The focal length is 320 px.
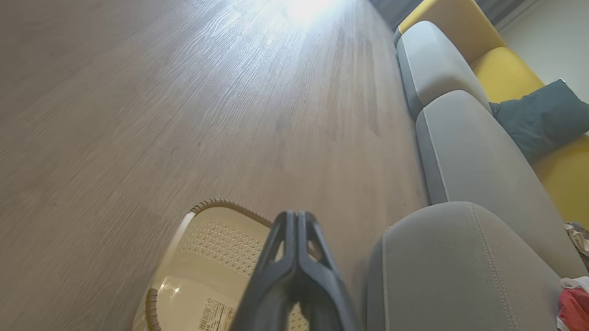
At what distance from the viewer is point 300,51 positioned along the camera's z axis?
4.589 ft

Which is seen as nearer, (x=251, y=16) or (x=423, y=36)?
(x=251, y=16)

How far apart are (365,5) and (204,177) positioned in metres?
2.802

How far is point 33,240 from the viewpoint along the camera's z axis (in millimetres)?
435

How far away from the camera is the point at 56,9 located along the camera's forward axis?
69.0cm

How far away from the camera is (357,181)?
1097 mm

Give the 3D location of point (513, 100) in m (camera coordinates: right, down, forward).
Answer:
(1.278, -0.381, 1.822)

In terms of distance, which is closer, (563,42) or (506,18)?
(563,42)

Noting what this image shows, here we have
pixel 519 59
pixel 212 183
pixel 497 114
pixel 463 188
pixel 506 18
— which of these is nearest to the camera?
pixel 212 183

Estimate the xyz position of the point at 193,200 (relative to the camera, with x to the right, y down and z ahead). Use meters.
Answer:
(-0.199, 0.069, 0.631)

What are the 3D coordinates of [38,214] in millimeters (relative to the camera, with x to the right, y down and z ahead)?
(-367, 71, 456)

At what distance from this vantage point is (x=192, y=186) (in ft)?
2.132

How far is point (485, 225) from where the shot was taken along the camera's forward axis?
61.9cm

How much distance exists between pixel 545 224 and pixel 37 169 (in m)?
1.363

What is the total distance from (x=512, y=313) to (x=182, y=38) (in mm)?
979

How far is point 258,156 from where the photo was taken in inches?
32.84

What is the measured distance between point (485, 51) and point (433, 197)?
1890 millimetres

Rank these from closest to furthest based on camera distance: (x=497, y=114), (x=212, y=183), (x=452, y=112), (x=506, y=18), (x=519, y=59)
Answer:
(x=212, y=183), (x=452, y=112), (x=497, y=114), (x=519, y=59), (x=506, y=18)

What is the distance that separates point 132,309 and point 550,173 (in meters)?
1.880

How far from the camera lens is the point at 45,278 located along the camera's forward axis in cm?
41.7

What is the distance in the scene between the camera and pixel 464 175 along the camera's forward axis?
49.41 inches

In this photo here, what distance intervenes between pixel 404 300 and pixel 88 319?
0.533 meters
